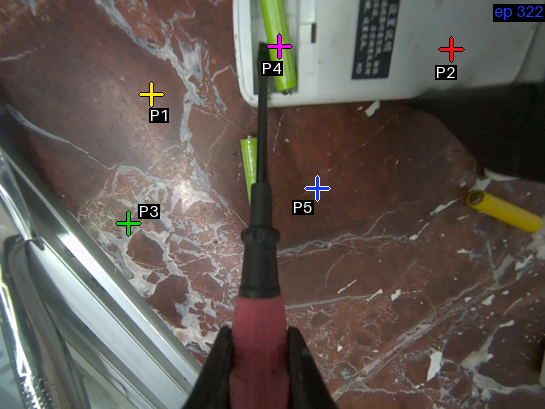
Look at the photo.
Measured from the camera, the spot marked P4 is 0.103 metres away.
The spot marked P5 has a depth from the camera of 0.140 metres.
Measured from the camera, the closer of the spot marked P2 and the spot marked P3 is the spot marked P2.
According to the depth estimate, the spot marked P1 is 0.118 metres from the camera.
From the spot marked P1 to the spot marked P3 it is 0.072 metres.
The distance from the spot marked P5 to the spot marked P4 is 0.072 metres.
